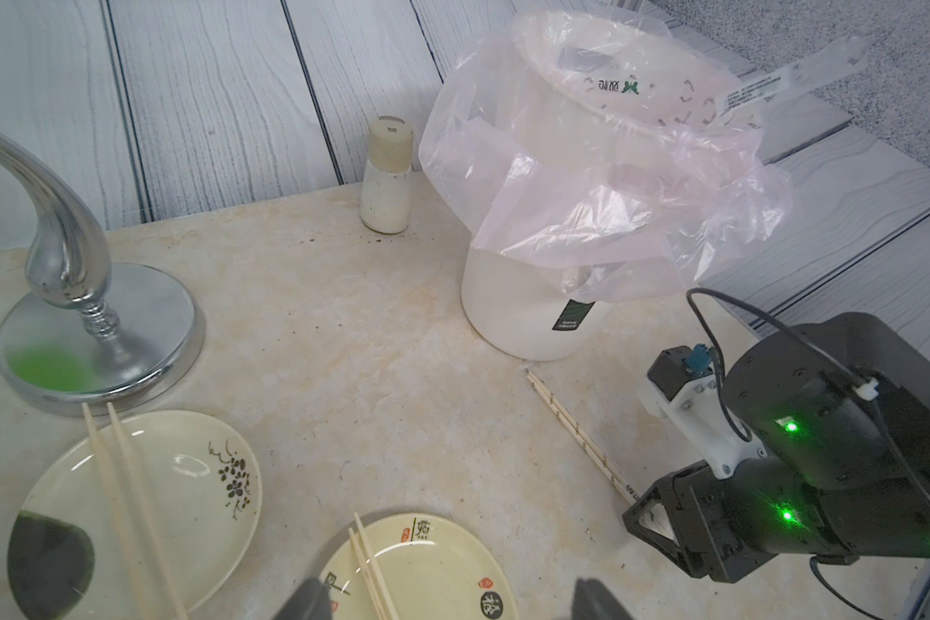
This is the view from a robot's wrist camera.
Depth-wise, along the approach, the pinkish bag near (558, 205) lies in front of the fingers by 222 millimeters.
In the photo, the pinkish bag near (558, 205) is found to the right of the gripper.
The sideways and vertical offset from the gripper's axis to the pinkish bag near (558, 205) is 77 millimeters to the right and 44 millimeters up.
